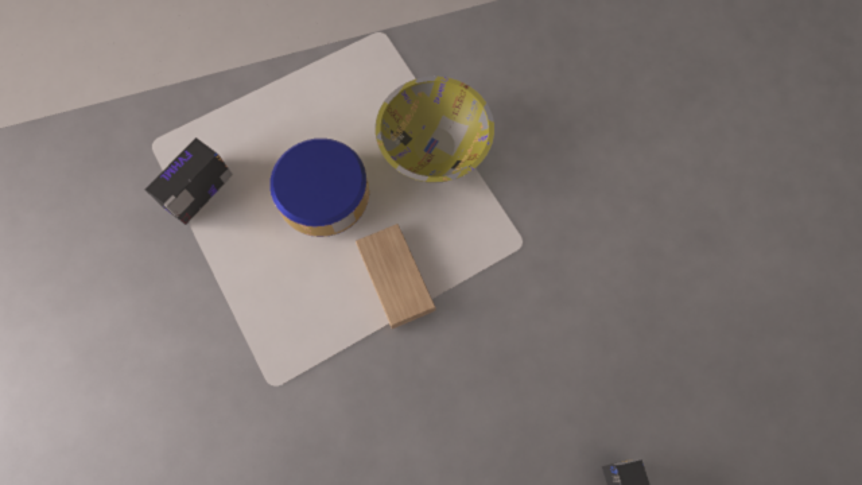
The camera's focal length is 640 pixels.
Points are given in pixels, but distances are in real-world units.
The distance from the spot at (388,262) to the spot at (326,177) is 4in.
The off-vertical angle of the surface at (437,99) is 41 degrees.
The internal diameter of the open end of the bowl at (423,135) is 4in.
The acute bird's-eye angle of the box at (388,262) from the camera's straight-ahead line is 23 degrees.
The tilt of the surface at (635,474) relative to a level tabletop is 0 degrees.
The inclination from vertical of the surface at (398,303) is 90 degrees.
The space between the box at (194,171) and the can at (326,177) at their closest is 2in.
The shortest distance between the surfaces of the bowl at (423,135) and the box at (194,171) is 5in.
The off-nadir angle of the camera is 19 degrees.
